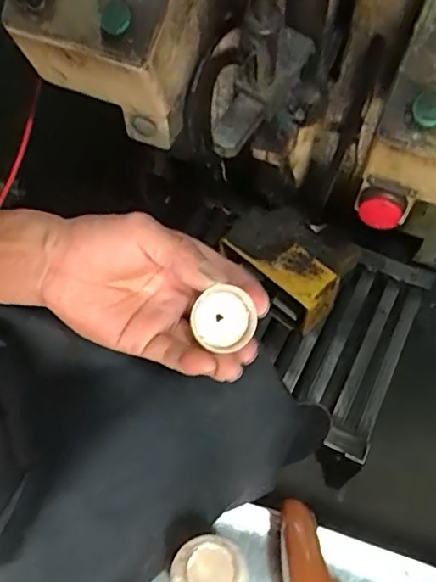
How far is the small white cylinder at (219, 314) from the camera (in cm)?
35.4
